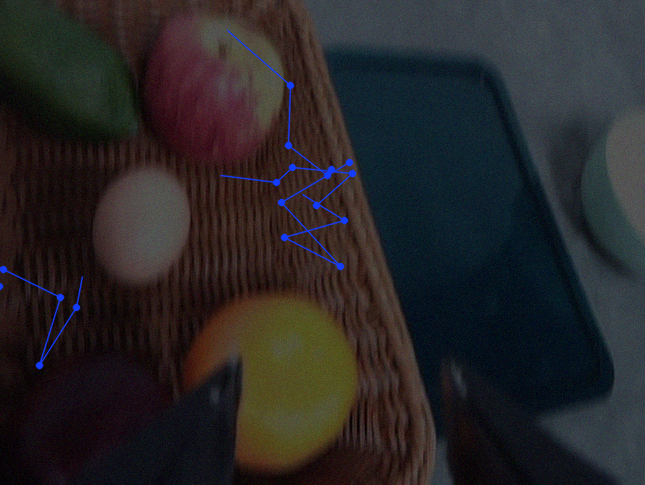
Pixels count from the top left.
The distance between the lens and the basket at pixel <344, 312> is 0.318 meters.
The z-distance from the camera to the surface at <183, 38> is 0.304 meters.
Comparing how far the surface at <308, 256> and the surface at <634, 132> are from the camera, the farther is the surface at <634, 132>.
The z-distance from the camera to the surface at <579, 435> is 0.394 meters.
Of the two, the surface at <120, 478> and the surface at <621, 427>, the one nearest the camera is the surface at <120, 478>.
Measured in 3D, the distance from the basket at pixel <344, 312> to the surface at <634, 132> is 0.336 meters.
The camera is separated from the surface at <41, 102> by 0.298 meters.
